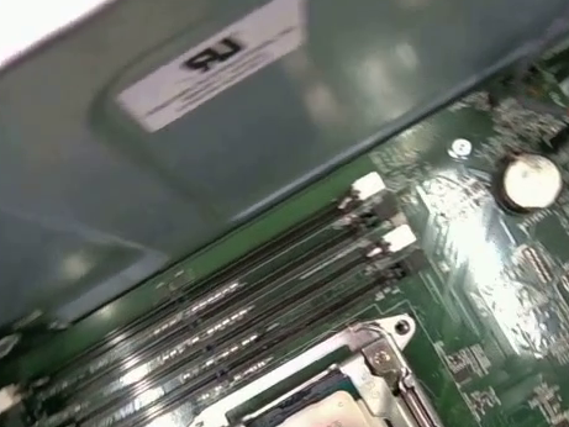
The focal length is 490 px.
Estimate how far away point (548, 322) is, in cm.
17.9
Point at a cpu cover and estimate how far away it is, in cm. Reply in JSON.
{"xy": [416, 410], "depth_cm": 17.4}
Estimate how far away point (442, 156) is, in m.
0.182
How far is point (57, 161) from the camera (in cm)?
7.7
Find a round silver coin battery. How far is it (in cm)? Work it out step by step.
Pixel: (531, 177)
Edge pixels: (501, 183), (562, 183)
Size in pixels = 562 − 501 = 61 px
Actual size ≈ 2.1 cm
Distance from the camera = focal length × actual size ÷ size in pixels = 490 × 2.1 ÷ 61 = 16.9 cm
